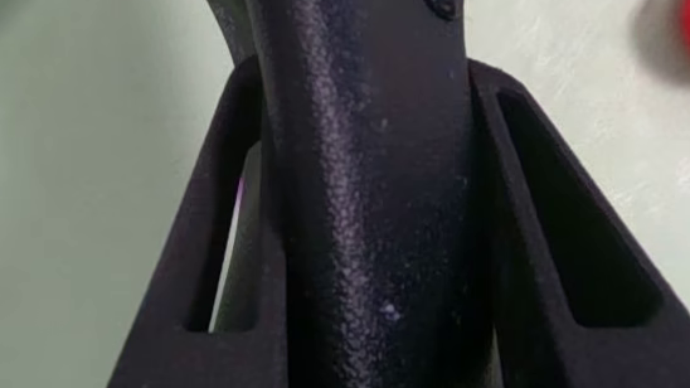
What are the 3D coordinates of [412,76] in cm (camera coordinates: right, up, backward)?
(0.8, 1.3, -9.1)

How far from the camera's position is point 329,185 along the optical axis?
85 millimetres

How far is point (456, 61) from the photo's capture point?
9.7cm

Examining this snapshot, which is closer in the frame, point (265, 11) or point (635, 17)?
point (265, 11)

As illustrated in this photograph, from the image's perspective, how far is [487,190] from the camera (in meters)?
0.100

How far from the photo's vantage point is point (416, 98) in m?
0.091

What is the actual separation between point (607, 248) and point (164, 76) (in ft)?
0.557

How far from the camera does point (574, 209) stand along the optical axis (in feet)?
0.311

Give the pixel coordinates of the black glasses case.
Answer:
[349, 30]

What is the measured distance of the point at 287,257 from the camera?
0.087 metres

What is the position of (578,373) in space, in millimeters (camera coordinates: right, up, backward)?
(21, -16, -75)

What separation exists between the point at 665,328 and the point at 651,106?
18.2cm

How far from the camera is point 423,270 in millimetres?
90

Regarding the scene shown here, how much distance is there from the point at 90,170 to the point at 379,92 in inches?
6.38

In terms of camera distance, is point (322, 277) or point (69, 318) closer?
point (322, 277)

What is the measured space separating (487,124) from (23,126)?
0.550 feet

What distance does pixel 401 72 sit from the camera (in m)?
0.090
